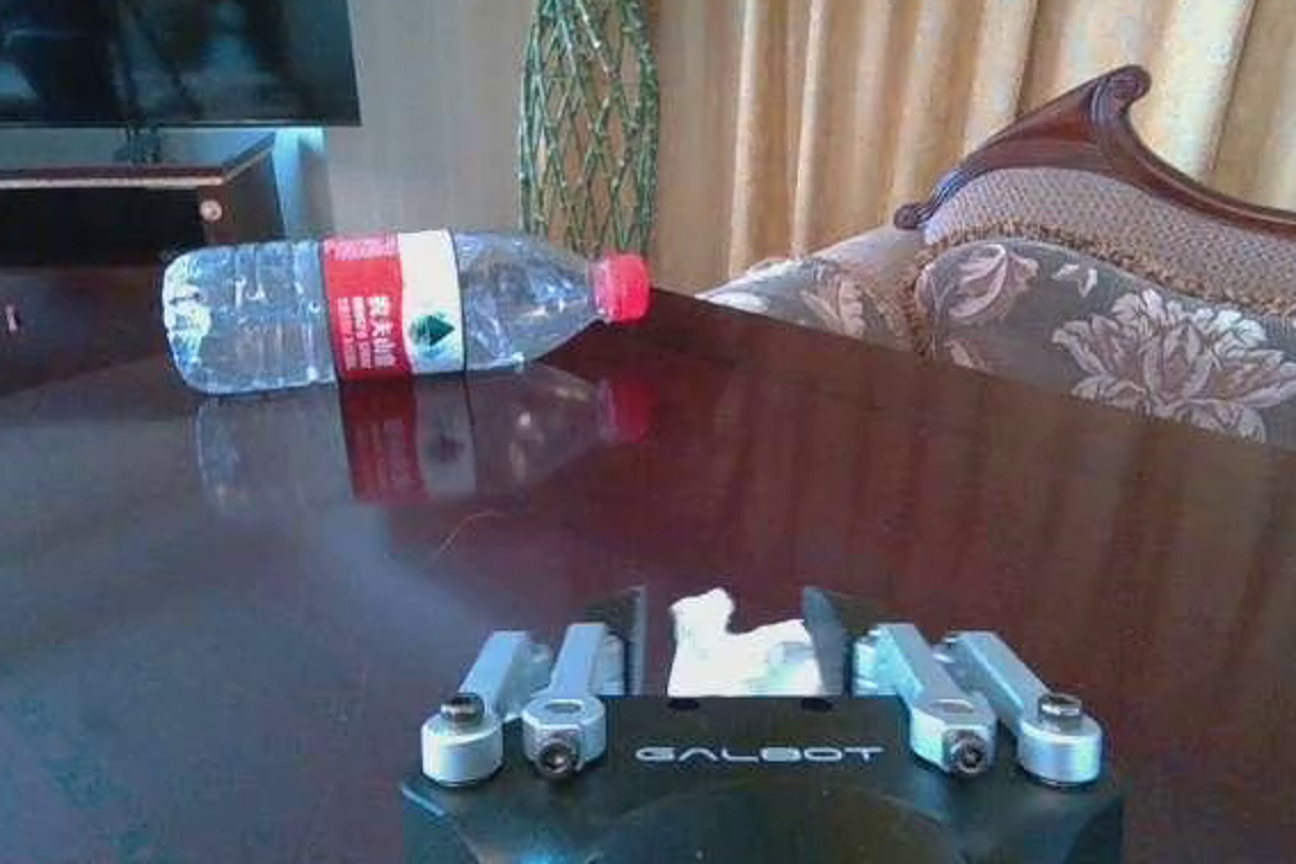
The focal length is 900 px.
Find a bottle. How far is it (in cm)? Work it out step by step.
Location: (266, 316)
Edge pixels: (166, 324), (647, 284)
Apparent size = √((647 - 166)² + (324 - 284)²) = 483 px
Physical size ≈ 20.6 cm
Depth = focal length × physical size / apparent size = 900 × 20.6 / 483 = 38.4 cm
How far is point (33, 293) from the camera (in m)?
1.833
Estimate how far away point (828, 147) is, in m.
2.258
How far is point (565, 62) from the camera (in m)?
1.819
